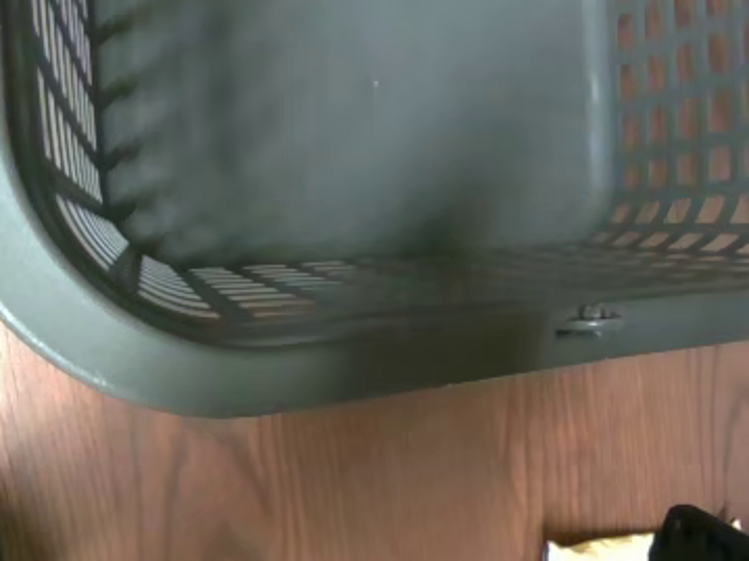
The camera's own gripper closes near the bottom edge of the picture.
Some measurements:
Tell me if the tool tip is pointed at the grey basket seen at (345, 163) with no more than 2 cm of miss. Return a boolean.
=> False
How far ahead, along the approach direction, is the grey basket seen at (345, 163) from the gripper fingers?
=> The remaining forward travel before the fingers are even with the grey basket seen at (345, 163) is 35.8 cm.
